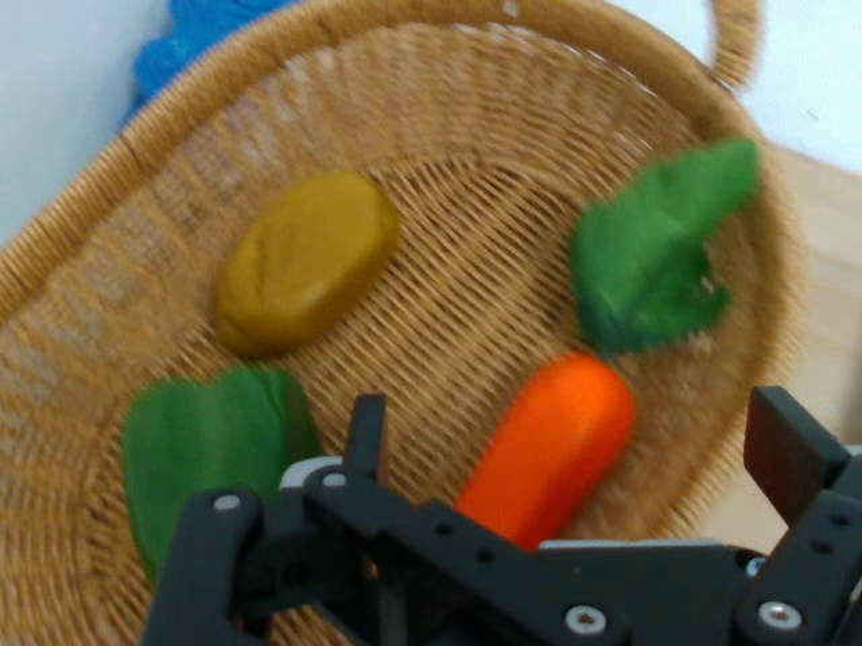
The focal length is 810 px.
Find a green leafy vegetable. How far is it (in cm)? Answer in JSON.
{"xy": [660, 250], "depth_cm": 30.3}
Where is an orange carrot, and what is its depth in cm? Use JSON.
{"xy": [551, 444], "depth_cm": 29.4}
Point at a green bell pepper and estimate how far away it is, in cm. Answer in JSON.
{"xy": [216, 444], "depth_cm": 28.0}
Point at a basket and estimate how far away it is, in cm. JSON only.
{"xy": [81, 256], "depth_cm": 33.0}
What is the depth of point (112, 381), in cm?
35.3
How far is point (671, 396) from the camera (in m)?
0.32
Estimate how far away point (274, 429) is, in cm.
28.7
